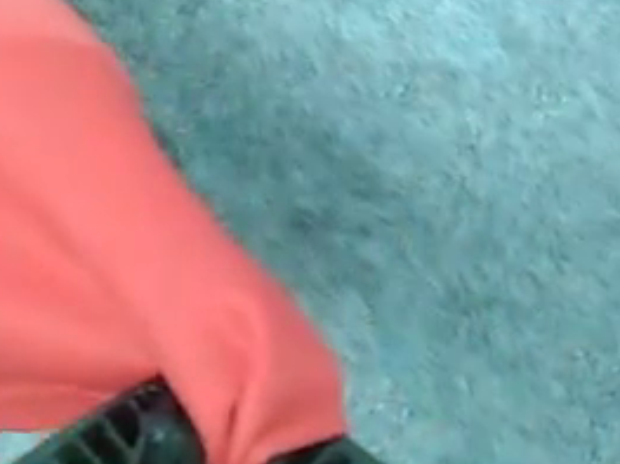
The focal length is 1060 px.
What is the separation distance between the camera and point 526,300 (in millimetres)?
327

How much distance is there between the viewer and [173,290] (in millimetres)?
136

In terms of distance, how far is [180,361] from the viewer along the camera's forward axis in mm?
131

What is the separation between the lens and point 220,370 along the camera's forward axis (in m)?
0.129

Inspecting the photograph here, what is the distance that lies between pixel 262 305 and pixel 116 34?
0.191 meters

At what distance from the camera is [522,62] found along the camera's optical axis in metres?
0.341

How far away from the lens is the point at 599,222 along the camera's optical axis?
1.115 ft

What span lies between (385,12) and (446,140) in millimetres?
44

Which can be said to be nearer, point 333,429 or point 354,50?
point 333,429

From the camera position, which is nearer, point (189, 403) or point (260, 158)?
point (189, 403)

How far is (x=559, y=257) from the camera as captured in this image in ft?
1.094

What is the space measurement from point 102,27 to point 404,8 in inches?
3.68

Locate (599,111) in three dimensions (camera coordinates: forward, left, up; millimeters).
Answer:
(346, -94, 39)

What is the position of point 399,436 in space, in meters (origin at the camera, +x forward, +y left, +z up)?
(0.307, -0.026, -0.059)

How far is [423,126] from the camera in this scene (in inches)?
12.85

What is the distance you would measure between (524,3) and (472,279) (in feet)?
0.305

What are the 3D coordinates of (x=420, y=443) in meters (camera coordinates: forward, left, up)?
(0.308, -0.032, -0.061)

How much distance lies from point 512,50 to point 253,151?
0.305 feet

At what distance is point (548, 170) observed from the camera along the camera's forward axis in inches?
13.29

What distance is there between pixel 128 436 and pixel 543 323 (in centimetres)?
22.2
